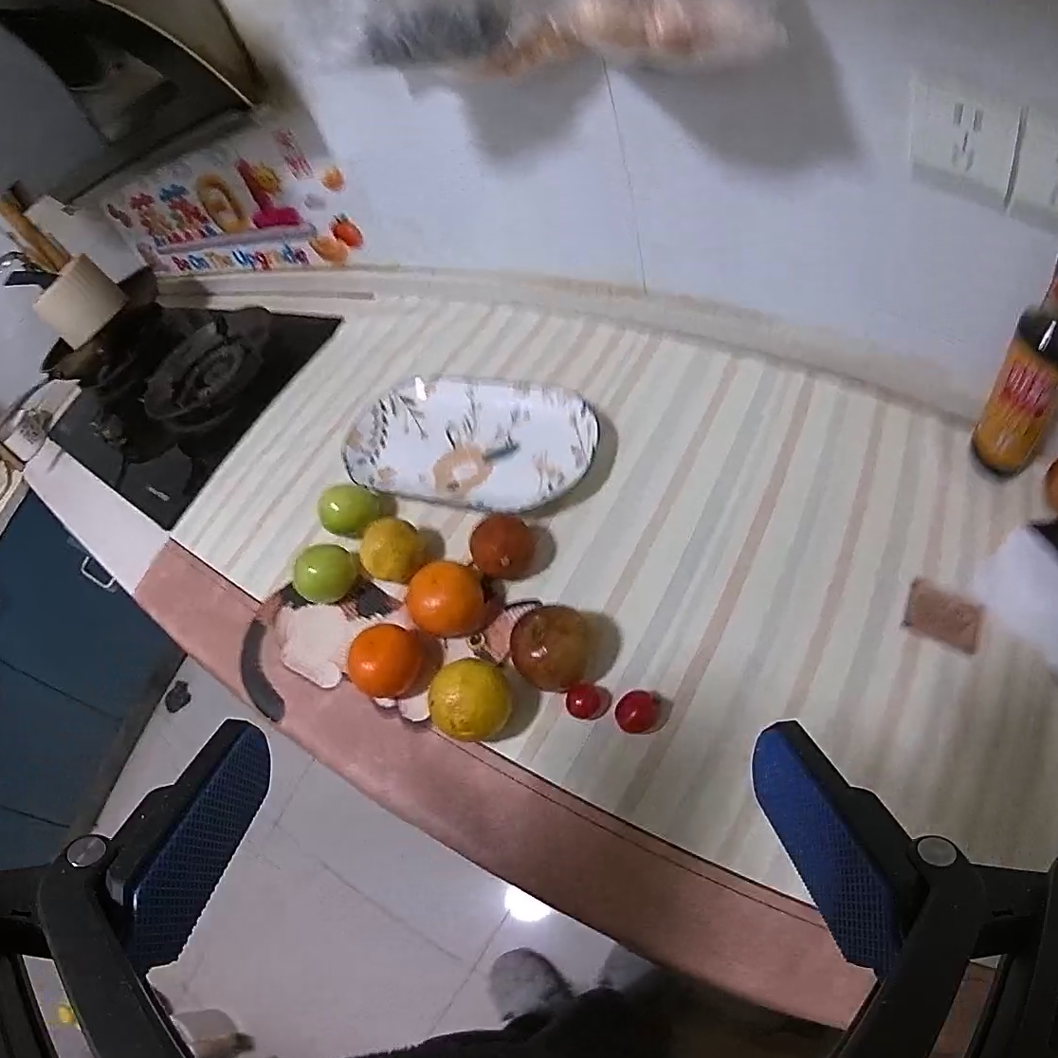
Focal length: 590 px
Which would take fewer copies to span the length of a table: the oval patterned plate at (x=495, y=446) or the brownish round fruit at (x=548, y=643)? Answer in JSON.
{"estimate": "the oval patterned plate"}
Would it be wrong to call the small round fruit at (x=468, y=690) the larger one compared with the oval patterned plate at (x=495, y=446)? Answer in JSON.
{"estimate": "yes"}
